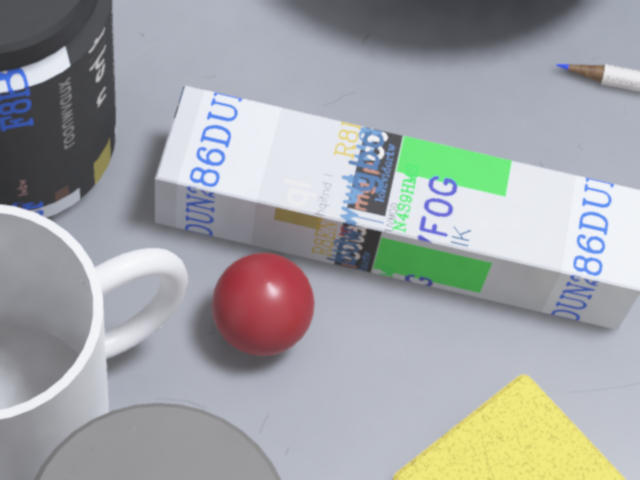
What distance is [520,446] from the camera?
1.925 feet

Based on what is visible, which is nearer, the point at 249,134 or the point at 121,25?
the point at 249,134

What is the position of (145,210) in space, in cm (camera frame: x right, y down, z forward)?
(-7.2, -1.2, 65.0)

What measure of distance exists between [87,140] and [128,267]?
85 mm

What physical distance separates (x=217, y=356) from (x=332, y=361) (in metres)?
0.045

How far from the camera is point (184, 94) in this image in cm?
63.5

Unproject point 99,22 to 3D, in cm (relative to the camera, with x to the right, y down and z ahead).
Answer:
(-7.9, -7.8, 56.8)

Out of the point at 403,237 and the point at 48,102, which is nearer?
the point at 48,102

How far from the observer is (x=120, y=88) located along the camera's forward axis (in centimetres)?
67.7

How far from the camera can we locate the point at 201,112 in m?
0.632

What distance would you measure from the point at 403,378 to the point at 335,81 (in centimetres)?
14.2

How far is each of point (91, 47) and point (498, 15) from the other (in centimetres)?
22.3

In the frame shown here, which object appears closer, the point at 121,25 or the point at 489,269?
the point at 489,269

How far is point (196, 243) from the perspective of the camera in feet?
2.117

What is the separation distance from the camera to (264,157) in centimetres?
62.5

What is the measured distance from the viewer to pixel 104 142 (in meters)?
0.632

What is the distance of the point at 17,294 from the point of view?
23.30 inches

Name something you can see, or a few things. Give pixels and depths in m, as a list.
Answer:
- ball (263, 304): 0.593 m
